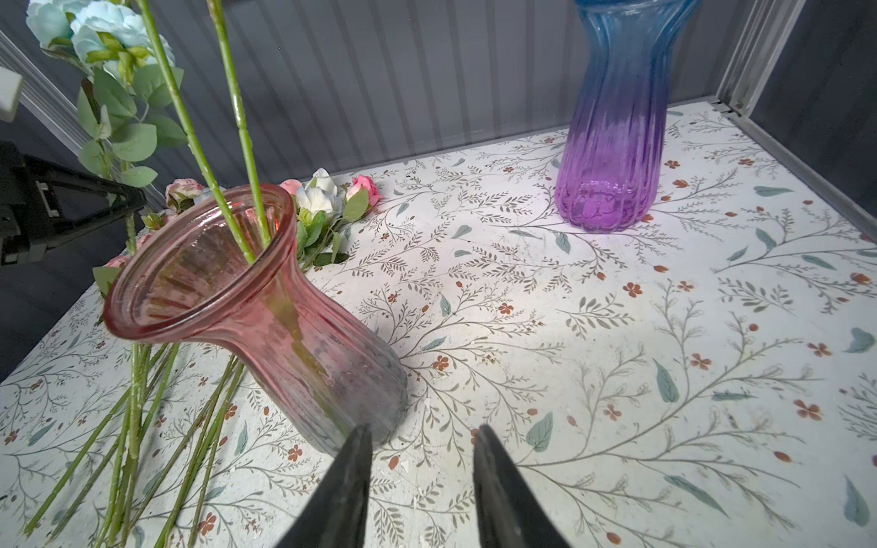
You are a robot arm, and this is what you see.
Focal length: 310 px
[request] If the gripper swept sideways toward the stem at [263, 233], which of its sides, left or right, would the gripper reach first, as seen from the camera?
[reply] Right.
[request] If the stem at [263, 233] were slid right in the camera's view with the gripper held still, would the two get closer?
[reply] Yes.
